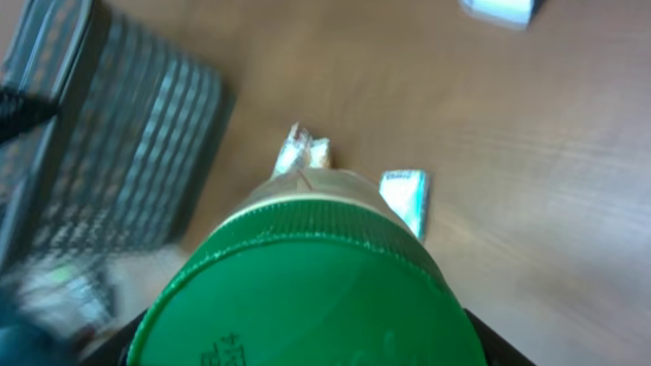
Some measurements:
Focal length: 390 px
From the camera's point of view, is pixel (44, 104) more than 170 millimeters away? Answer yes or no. Yes.
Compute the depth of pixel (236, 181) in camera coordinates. Approximately 653 millimeters.
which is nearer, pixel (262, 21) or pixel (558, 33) Pixel (558, 33).
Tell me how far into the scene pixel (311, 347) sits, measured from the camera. Approximately 65 millimeters.
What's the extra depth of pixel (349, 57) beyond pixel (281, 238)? Approximately 499 millimeters.
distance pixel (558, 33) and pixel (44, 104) Approximately 494 millimeters.
